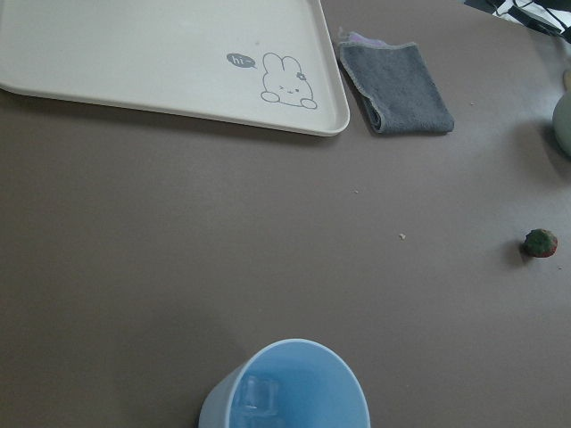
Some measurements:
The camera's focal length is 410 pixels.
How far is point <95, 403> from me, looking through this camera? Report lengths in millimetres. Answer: 231
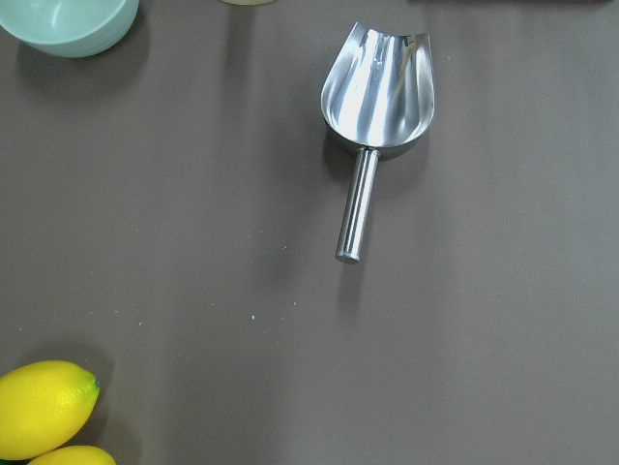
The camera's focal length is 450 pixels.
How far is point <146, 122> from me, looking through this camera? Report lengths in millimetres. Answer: 427
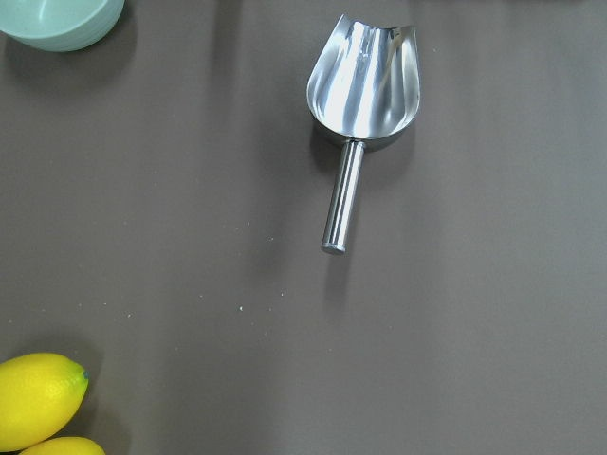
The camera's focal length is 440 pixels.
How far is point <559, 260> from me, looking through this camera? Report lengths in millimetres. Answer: 376
